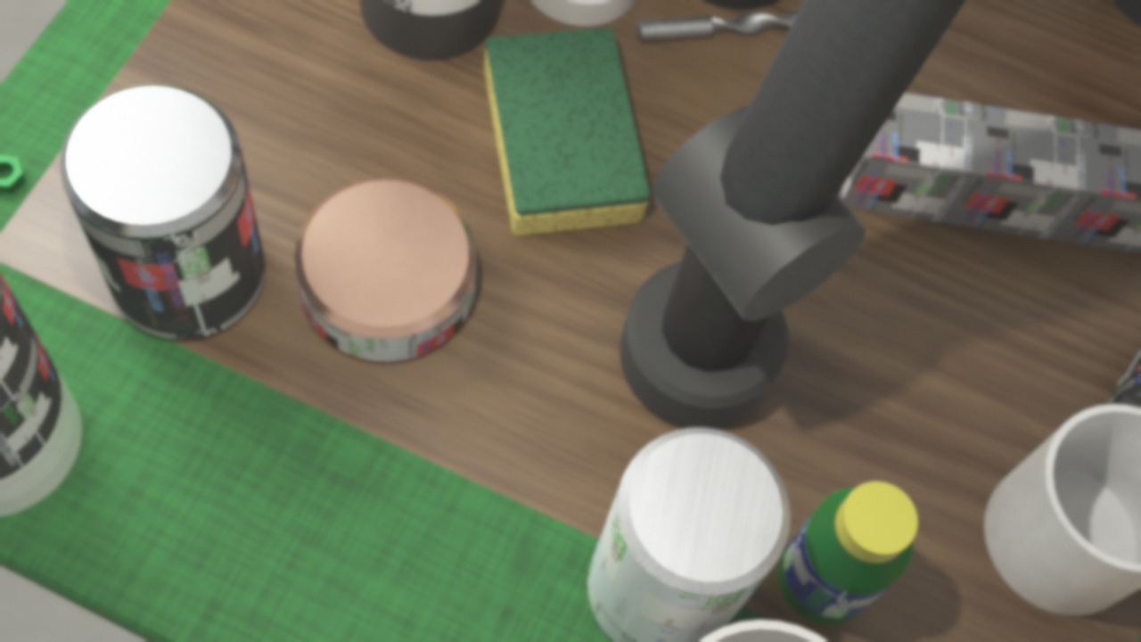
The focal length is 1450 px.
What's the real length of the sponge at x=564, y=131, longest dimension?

107 mm end to end.

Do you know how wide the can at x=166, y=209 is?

That'd be about 72 mm.

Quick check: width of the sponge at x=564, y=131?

That'd be about 70 mm.

